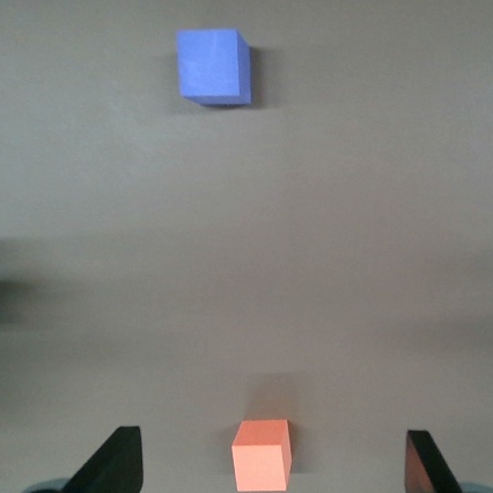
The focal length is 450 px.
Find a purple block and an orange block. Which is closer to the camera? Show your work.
Purple block: pixel (214, 67), depth ≈ 42.8 cm
Orange block: pixel (263, 456), depth ≈ 52.8 cm
Depths: 42.8 < 52.8
Closer to the camera: purple block
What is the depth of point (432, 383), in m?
0.55
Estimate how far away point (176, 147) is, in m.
0.51
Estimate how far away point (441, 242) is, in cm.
51.0
